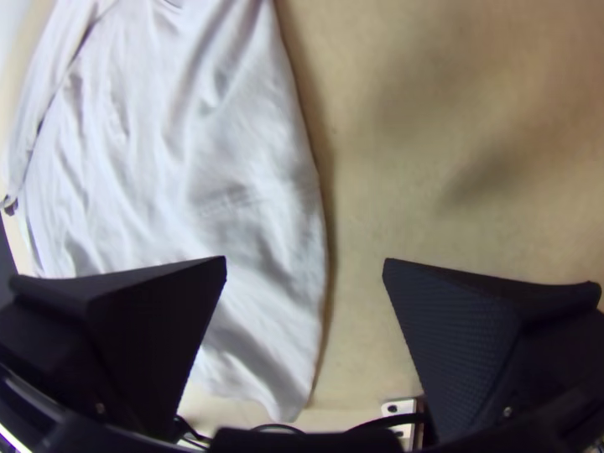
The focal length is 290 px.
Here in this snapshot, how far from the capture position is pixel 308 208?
15.1 centimetres

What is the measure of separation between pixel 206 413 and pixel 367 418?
0.616 feet

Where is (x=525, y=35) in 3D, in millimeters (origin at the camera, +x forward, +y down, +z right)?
(85, -89, 112)

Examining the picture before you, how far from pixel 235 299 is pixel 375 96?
15.2cm

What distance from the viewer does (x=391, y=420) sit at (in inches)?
6.54

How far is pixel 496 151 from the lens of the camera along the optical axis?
0.365ft

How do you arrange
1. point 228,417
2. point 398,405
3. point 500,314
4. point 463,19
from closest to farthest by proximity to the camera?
point 500,314 < point 463,19 < point 398,405 < point 228,417

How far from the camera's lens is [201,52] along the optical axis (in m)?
0.14

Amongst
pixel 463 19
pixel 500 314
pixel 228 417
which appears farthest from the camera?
pixel 228 417

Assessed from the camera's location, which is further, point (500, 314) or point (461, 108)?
point (461, 108)

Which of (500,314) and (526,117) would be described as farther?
(526,117)

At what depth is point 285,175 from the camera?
150 millimetres

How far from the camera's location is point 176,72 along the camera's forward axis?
15.3cm

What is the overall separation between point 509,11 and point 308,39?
109 mm

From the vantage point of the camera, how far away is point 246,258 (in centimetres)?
17.5

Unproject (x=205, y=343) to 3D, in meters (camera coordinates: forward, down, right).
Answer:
(0.212, 0.097, -0.078)

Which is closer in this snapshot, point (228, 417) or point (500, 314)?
point (500, 314)

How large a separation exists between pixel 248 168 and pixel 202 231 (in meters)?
0.06

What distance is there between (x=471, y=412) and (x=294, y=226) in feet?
0.41

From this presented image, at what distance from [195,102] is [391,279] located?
14.6cm

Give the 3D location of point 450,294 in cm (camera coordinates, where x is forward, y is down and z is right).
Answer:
(6.7, 1.9, 3.9)

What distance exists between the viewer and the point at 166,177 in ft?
0.58

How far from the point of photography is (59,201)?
25.6cm
